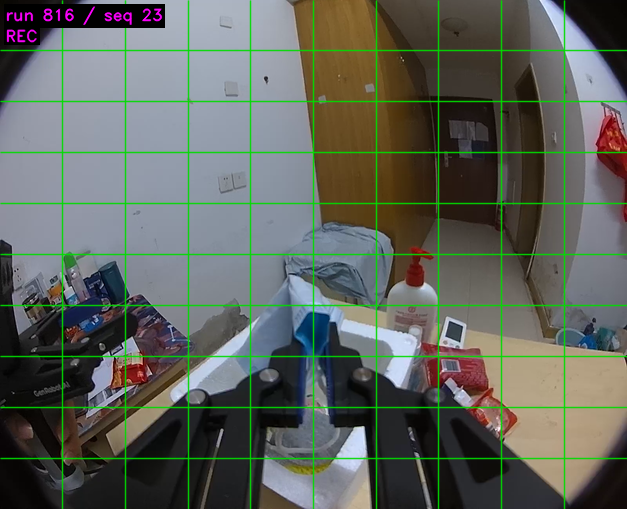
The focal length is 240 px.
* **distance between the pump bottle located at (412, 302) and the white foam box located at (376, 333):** 12.7 cm
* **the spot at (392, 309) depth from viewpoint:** 35.1 cm
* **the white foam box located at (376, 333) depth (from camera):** 22.5 cm
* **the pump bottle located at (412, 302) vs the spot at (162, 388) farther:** The spot at (162, 388)
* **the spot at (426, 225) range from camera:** 275.3 cm
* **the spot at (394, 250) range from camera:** 163.8 cm
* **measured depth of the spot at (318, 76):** 131.7 cm
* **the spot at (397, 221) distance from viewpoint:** 160.0 cm
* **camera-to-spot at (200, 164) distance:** 96.2 cm
